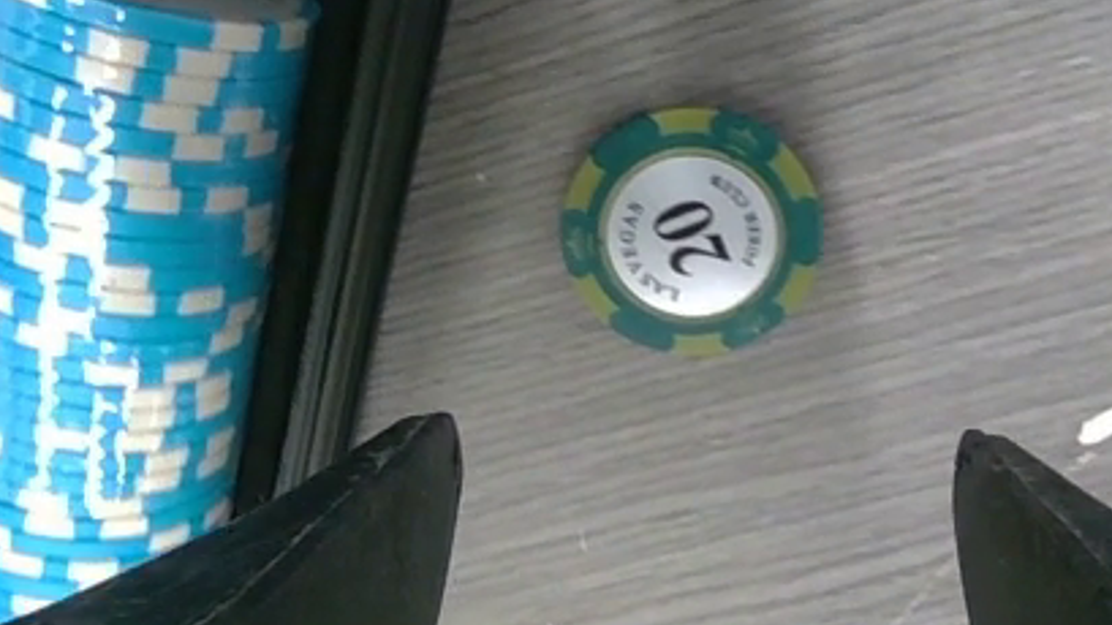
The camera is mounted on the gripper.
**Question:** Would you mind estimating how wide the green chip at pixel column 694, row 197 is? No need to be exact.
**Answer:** Close to 4 centimeters.

